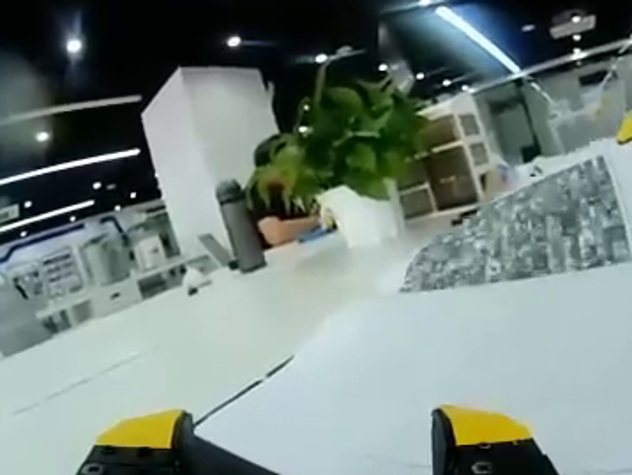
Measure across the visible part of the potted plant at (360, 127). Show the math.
Physical size: about 29.2 cm
Opposite edges: (323, 209), (381, 82)
Size in pixels = sqrt((381 - 323)^2 + (209 - 82)^2) = 140 px
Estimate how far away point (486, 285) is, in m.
0.291
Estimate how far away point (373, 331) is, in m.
0.294
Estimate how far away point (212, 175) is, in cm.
346.4
